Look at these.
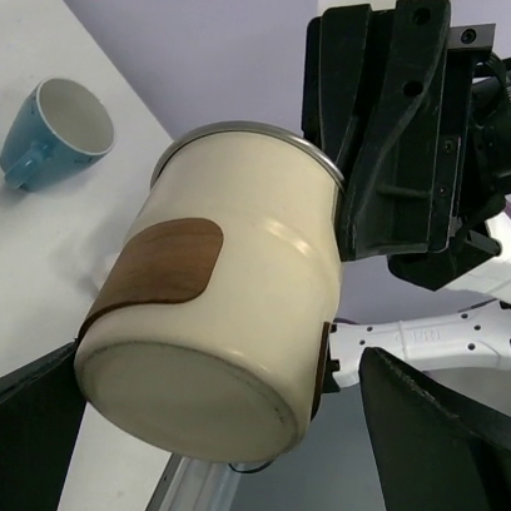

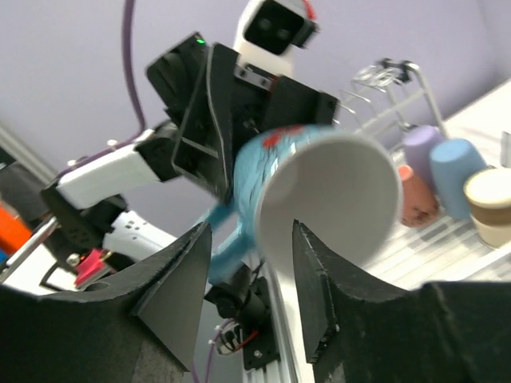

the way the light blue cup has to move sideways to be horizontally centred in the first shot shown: right.
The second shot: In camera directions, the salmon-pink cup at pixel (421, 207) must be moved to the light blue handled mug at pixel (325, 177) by 21.0 cm left, 3.5 cm up and 29.0 cm back.
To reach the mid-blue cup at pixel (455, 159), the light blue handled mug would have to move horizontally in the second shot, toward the right.
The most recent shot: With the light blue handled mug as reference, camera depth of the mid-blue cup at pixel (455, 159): farther.
